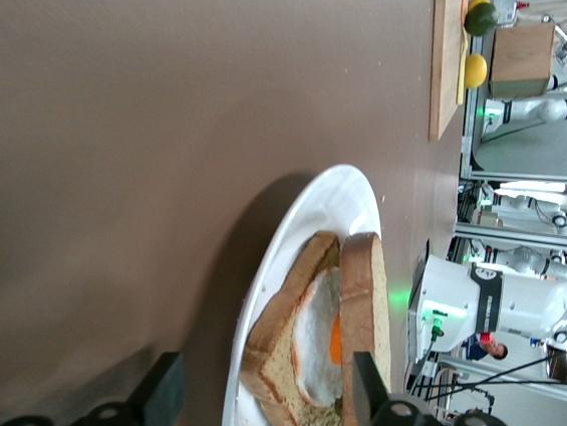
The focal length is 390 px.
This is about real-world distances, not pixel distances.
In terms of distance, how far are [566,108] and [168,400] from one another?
266.2 cm

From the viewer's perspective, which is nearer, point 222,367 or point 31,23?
point 31,23

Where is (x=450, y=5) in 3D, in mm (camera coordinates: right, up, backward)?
(284, 354, -658)

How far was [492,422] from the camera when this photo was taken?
98 millimetres

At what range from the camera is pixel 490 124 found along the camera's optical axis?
7.700 ft

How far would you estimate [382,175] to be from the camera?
449 mm

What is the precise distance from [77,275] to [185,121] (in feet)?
0.241

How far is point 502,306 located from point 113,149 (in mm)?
750

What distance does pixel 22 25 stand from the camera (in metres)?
0.106

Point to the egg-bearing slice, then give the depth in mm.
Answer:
(315,363), 236 mm

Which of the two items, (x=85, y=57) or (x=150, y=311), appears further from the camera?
(x=150, y=311)

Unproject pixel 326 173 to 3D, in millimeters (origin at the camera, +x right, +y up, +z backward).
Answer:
(23, 21, -212)

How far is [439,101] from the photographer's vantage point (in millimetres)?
684

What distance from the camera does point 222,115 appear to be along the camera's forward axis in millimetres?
184

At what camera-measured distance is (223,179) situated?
0.620 feet

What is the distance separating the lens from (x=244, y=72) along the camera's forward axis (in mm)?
195

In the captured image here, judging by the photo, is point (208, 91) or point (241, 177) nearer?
point (208, 91)

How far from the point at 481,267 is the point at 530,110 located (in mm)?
1942
